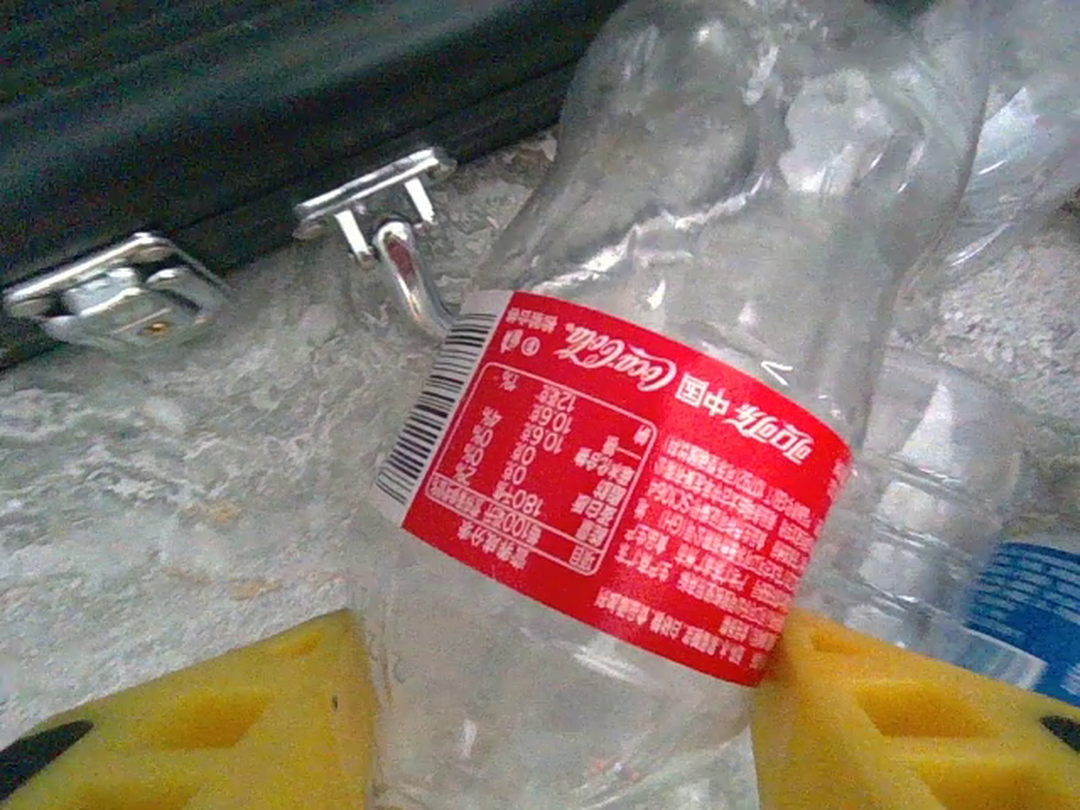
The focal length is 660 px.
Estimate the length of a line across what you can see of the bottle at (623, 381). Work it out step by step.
Physical size ≈ 5.1 cm
Opposite edges: (460, 315), (844, 471)
Apparent size = √((844 - 460)² + (471 - 315)²) = 414 px
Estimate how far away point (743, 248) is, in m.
0.077
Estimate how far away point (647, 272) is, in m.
0.075
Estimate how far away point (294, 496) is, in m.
0.157
